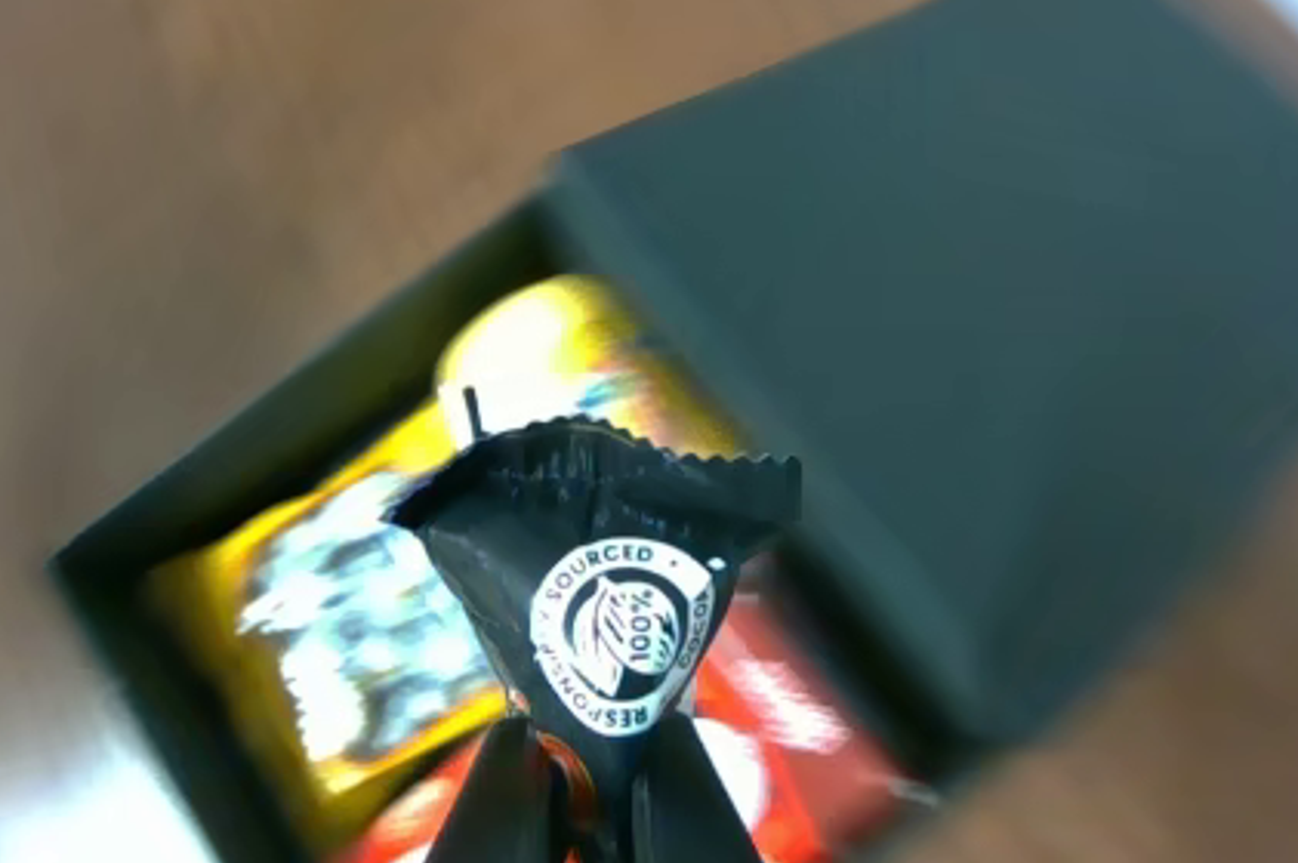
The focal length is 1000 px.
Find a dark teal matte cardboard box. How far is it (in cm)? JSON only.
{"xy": [1028, 275], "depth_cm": 31.8}
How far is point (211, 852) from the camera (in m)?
0.256
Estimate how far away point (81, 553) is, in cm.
28.7
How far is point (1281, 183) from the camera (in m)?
0.344
